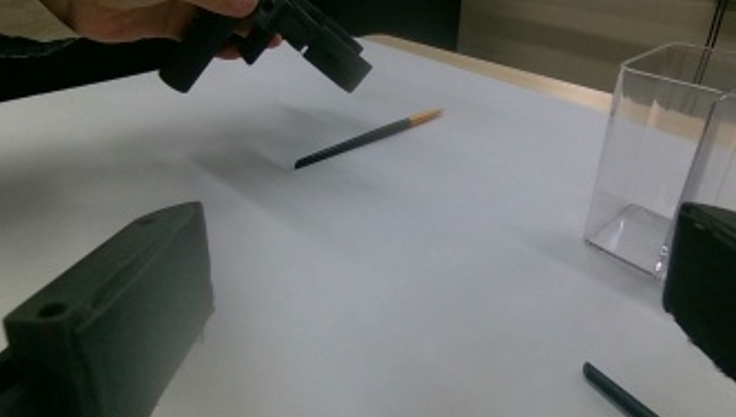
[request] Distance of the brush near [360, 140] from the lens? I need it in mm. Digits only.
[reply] 377
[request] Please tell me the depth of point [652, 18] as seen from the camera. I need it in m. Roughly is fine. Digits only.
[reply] 1.30
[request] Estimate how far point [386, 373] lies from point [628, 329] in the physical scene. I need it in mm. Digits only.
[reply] 112
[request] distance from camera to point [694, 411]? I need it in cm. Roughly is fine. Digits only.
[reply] 18
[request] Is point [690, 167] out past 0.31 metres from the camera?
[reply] Nope
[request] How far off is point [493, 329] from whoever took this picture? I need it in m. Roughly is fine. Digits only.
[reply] 0.22
